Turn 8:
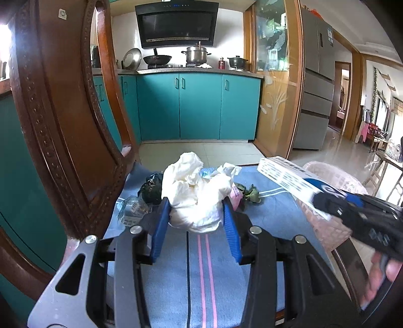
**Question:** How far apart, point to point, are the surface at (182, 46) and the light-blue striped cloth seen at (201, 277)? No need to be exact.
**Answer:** About 197 centimetres.

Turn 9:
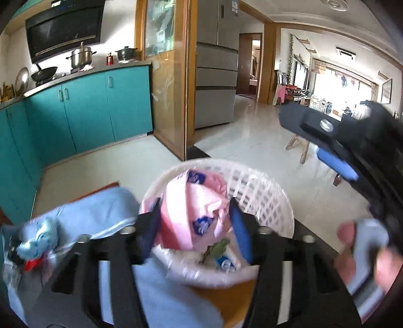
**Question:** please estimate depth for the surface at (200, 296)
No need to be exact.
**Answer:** About 18 centimetres.

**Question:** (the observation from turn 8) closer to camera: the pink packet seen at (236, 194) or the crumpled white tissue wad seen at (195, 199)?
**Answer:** The crumpled white tissue wad.

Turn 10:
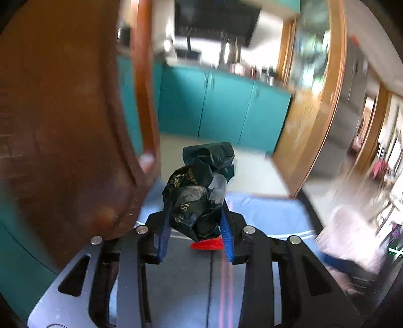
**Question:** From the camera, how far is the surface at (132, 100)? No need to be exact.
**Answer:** About 80 centimetres.

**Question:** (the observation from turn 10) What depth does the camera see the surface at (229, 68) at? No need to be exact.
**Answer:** About 132 centimetres.

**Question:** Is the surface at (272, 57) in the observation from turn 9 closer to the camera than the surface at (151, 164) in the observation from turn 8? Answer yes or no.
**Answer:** No.

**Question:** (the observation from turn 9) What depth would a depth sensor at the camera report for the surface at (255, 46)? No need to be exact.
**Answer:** About 328 centimetres.

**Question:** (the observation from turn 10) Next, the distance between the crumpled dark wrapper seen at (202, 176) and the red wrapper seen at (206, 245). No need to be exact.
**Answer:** About 18 centimetres.

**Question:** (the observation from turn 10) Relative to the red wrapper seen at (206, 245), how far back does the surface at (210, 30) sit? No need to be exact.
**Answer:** About 102 centimetres.

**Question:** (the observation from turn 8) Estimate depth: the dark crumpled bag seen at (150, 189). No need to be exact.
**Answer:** About 30 centimetres.

